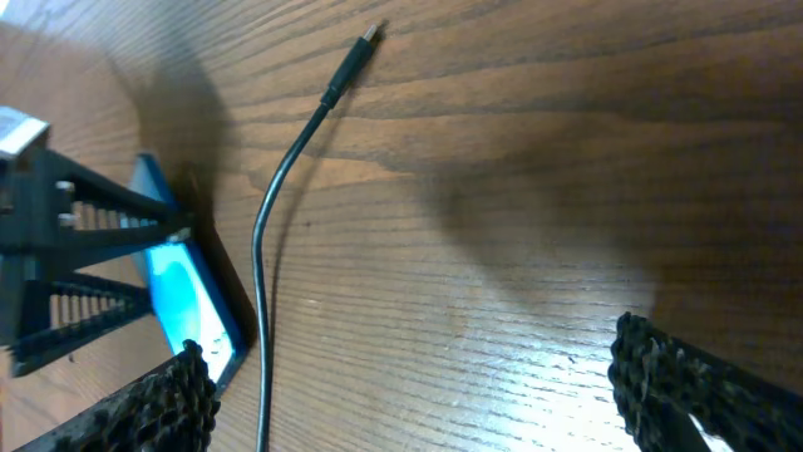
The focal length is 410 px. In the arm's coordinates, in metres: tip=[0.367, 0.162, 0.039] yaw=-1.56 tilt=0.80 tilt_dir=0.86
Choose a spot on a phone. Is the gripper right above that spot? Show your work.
Phone: at (188, 295)
Going straight down, the gripper lands at: (491, 338)
Offset right in the image ≈ -0.182 m
Offset up in the image ≈ 0.002 m
Image right, in the arm's axes = (cos(yaw), sin(yaw)) = (cos(-1.56), sin(-1.56)) = (0.011, -1.000)
Image up, in the arm's axes = (-sin(yaw), cos(yaw)) = (1.000, 0.011)
Move = offset right · image right + offset up · image up = -0.182 · (0.011, -1.000) + 0.002 · (1.000, 0.011) = (0.000, 0.182) m
Target = tip + move = (0.367, 0.162) + (0.000, 0.182) = (0.367, 0.344) m
Length of the move = √(0.000² + 0.182²) = 0.182 m
Lined up (within 0.02 m)? 0.182 ≥ 0.02, so no
